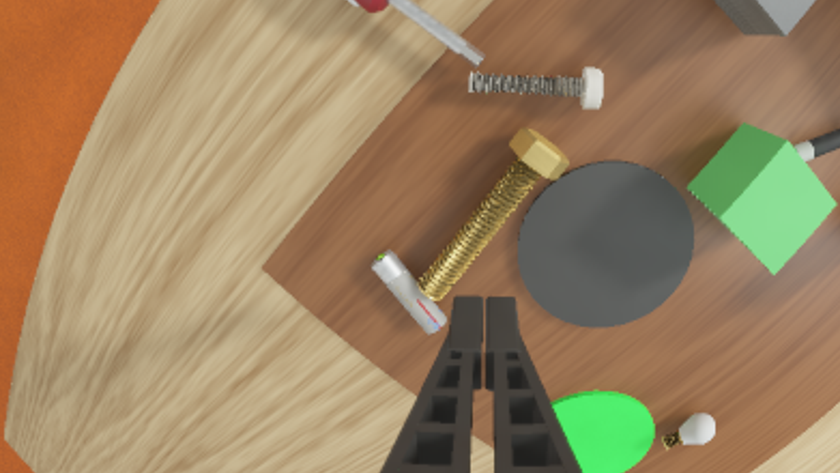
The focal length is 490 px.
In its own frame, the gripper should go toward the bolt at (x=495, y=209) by 0.005 meters to the right and 0.020 meters up.
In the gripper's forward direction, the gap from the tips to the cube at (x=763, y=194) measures 0.030 meters.
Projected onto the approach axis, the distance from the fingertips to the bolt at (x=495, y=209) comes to 0.065 meters.
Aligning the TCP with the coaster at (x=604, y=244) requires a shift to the right.
